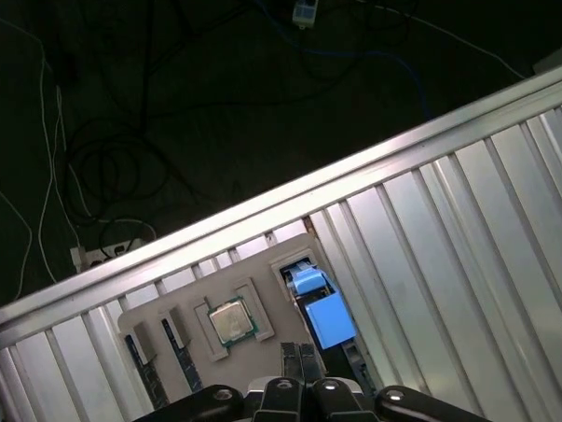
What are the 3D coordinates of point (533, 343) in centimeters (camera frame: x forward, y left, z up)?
(36.0, -24.9, -13.0)

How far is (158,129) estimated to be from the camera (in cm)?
120.2

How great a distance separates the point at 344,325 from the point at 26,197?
1334mm

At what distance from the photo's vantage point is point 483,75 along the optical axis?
4.055ft

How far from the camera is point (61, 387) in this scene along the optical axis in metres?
0.351

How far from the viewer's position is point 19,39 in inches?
47.89

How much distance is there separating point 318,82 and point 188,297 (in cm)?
102.3

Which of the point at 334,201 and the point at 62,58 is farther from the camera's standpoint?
the point at 62,58

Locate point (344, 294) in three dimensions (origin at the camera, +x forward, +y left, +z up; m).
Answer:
(0.362, -0.062, -0.082)

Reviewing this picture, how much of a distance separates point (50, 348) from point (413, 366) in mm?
357

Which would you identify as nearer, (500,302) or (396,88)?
(500,302)

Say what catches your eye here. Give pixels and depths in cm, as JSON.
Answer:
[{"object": "processor", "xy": [231, 323], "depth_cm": 33.9}, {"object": "disk", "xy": [330, 323], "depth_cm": 20.4}, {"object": "grey holder", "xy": [157, 317], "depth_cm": 35.0}]

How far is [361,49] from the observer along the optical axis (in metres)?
1.225

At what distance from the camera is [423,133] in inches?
14.55

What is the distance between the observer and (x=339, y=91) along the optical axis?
1.217 m

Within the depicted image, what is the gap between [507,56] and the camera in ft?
4.076

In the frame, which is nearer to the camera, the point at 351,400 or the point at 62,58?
the point at 351,400

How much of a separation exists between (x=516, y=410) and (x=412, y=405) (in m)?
0.351
